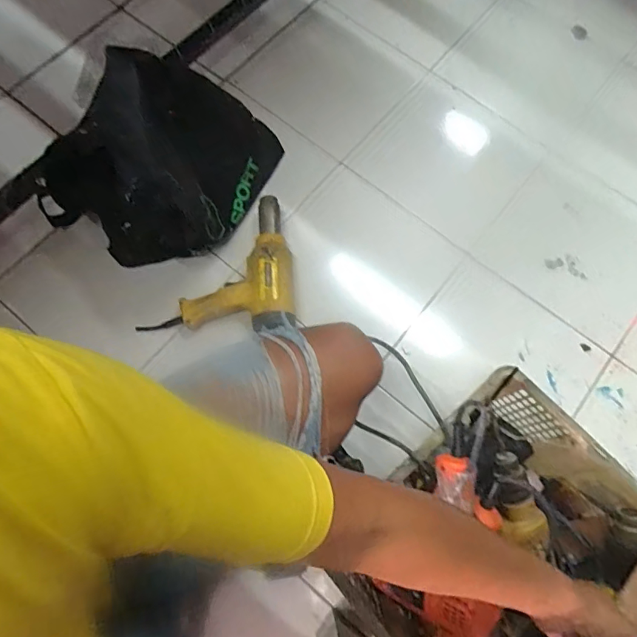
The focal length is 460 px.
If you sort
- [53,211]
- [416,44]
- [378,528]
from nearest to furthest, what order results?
[378,528], [53,211], [416,44]

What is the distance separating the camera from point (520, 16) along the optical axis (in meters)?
0.945

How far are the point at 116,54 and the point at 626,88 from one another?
3.136 ft

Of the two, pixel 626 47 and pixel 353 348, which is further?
pixel 626 47

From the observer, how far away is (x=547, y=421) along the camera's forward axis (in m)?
0.616

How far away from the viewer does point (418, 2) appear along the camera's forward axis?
39.70 inches

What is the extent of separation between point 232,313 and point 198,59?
49.8cm

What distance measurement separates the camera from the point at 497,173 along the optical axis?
0.856 metres

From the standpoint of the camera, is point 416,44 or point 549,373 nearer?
point 549,373

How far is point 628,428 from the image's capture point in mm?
748

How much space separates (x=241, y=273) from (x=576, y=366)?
58.8 centimetres

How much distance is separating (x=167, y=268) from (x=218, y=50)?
448mm

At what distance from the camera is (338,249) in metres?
0.821

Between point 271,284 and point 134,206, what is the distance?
0.255 meters

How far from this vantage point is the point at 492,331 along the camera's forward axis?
794 mm

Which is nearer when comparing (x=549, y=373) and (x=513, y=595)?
(x=513, y=595)

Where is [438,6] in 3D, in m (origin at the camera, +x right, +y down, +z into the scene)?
(0.264, -0.685, 1.016)

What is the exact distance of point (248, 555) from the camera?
0.934 ft

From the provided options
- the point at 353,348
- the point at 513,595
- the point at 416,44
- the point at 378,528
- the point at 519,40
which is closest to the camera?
the point at 378,528

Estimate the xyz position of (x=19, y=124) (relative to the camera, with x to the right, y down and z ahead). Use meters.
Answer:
(-0.582, -0.377, 0.887)

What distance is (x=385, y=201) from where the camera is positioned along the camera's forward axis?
2.688 feet

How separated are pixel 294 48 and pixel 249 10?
0.106 metres

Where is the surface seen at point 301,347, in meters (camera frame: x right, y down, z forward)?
(-0.019, 0.032, 0.510)
